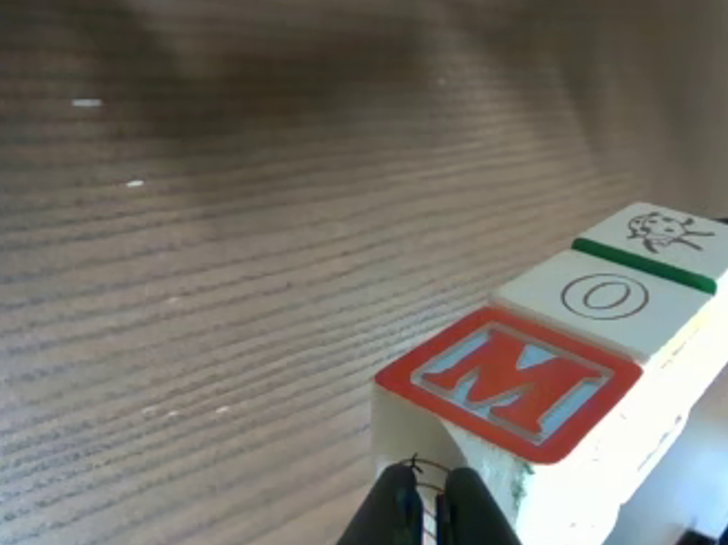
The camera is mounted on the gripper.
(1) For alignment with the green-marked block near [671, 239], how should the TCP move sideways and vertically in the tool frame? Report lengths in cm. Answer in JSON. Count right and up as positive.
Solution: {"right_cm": 4.7, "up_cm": 1.3}
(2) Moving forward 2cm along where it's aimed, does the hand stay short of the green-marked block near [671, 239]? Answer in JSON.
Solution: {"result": true}
